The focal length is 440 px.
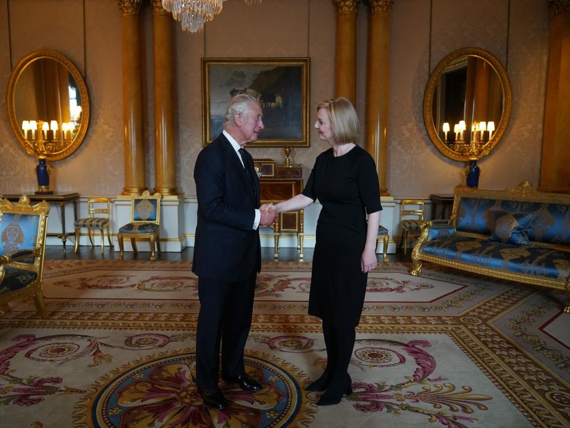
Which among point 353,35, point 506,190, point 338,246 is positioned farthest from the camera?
point 353,35

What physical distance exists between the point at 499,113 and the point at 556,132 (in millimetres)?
822

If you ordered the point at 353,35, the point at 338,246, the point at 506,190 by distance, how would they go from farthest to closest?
the point at 353,35 → the point at 506,190 → the point at 338,246

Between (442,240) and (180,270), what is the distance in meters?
3.13

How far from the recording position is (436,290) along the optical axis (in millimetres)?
4539

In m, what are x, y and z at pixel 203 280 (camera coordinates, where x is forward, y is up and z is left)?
(2.25, -0.34, 0.42)

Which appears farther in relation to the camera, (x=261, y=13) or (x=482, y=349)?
(x=261, y=13)

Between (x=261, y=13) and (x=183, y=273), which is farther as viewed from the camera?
(x=261, y=13)

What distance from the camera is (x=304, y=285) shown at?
4711 mm

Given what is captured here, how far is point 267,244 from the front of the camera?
6949 millimetres

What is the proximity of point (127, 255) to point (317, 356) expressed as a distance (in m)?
4.24

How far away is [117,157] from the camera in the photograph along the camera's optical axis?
6996 millimetres

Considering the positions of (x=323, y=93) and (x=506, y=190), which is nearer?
(x=506, y=190)

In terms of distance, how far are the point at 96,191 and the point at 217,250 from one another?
18.4ft

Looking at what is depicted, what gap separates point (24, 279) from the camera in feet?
11.3

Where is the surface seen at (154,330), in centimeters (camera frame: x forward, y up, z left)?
(338, -90, 100)

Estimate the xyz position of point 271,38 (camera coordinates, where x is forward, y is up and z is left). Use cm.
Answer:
(674, 268, 21)

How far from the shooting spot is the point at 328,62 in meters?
6.73

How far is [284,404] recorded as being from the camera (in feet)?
7.70

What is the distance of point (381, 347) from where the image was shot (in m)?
3.10

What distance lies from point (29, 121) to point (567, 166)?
818cm

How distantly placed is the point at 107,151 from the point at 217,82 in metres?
2.07

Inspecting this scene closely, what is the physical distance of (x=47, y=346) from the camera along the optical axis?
3080 millimetres
